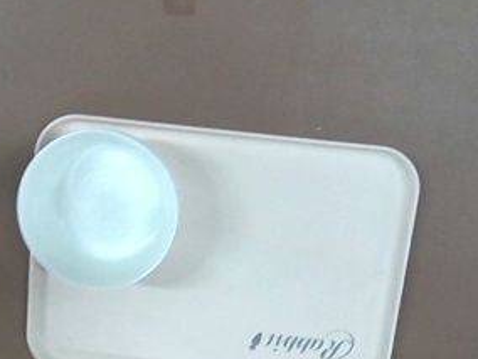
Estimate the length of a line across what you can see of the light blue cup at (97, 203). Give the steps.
True span: about 11.8 cm
Edges: (97, 130), (97, 287)
Span in pixels = 287 - 130 = 157 px
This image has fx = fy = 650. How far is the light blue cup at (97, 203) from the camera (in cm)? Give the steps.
Depth = focal length * true span / span in pixels = 650 * 11.8 / 157 = 48.9 cm
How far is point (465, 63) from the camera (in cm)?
50.0
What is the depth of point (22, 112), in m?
0.53
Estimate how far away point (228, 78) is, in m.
0.51
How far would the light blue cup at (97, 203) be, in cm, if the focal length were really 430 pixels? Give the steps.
Depth = focal length * true span / span in pixels = 430 * 11.8 / 157 = 32.3 cm
